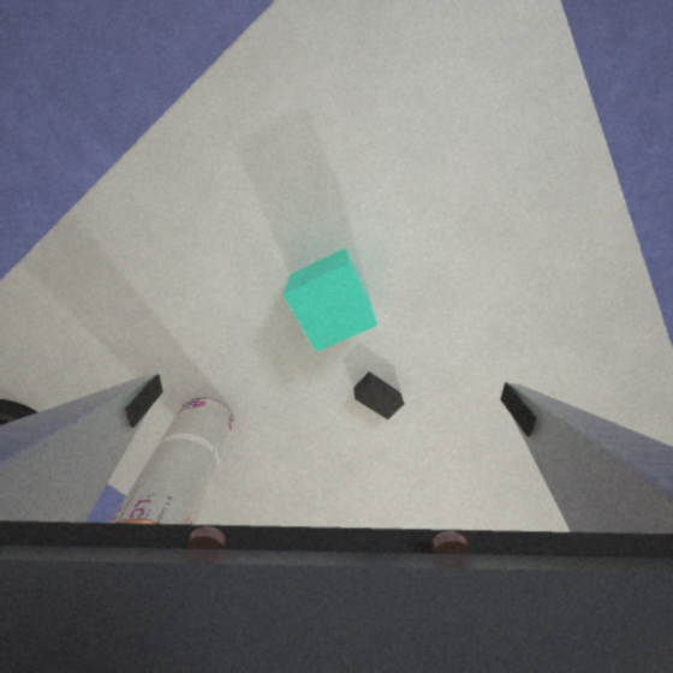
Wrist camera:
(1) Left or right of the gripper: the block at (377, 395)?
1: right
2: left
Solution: 1: right
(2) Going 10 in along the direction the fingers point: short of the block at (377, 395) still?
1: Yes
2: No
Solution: 2: No
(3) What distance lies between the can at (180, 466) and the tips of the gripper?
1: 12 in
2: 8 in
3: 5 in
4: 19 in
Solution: 2: 8 in
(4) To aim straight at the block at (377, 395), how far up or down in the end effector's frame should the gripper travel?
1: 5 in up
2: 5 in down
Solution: 2: 5 in down
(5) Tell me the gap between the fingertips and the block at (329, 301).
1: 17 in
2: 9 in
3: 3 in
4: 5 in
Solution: 4: 5 in
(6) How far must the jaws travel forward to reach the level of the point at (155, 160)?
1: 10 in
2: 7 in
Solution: 2: 7 in
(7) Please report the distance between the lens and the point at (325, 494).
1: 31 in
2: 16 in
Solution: 2: 16 in
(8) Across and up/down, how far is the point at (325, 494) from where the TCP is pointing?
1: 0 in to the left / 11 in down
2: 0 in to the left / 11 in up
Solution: 1: 0 in to the left / 11 in down
